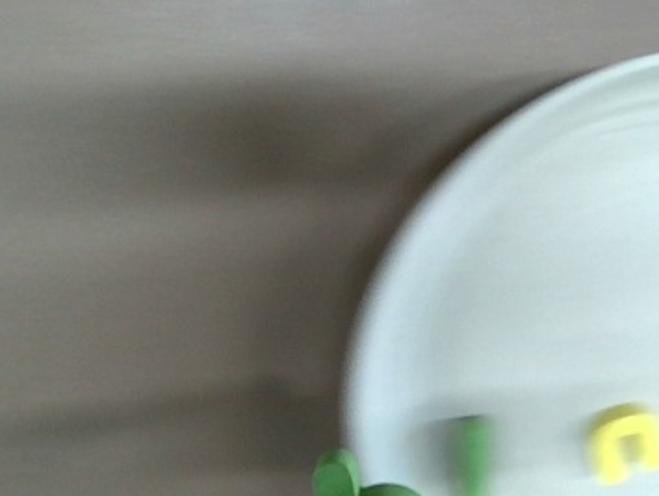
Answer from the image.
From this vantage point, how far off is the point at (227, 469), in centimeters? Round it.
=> about 23 cm
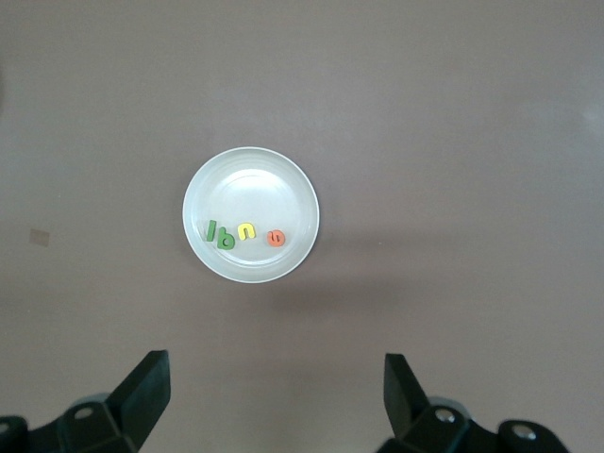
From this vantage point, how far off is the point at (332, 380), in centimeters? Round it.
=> about 59 cm
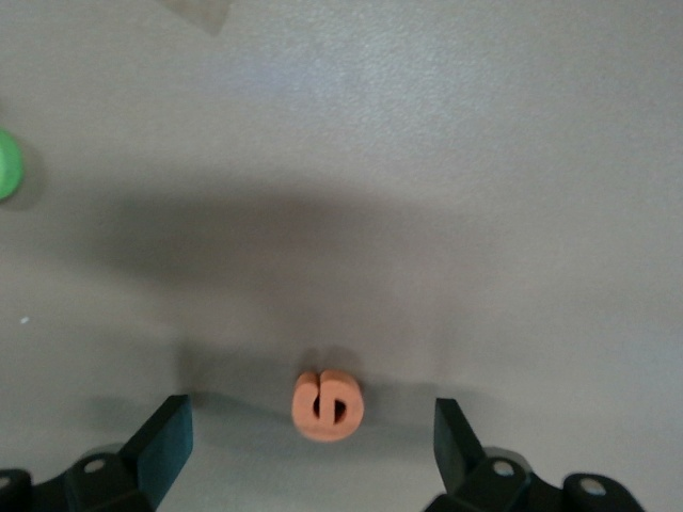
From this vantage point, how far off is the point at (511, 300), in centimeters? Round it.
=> about 15 cm
